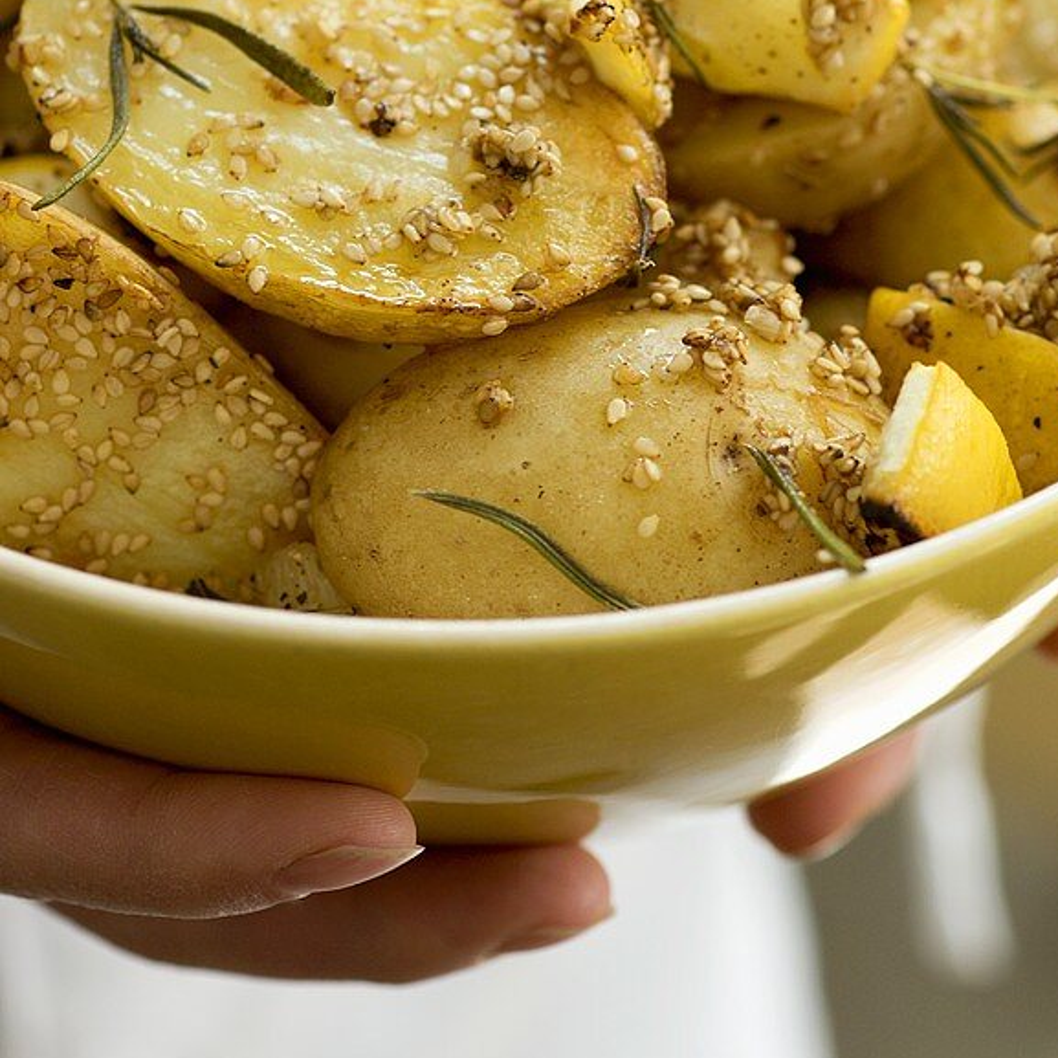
depth reading for the rosemary sprig at (1042, 153): 422 millimeters.
the potato wedge at (362, 169) camera range: 380 millimeters.
the roasted potato at (598, 464) depth: 366 millimeters.
depth to the rosemary leaf at (534, 540): 359 millimeters.
pixel (329, 576) camera depth: 371 millimeters.
distance between the roasted potato at (598, 464) and the potato wedge at (362, 169): 48 millimeters.
distance camera to pixel (105, 868): 395 millimeters.
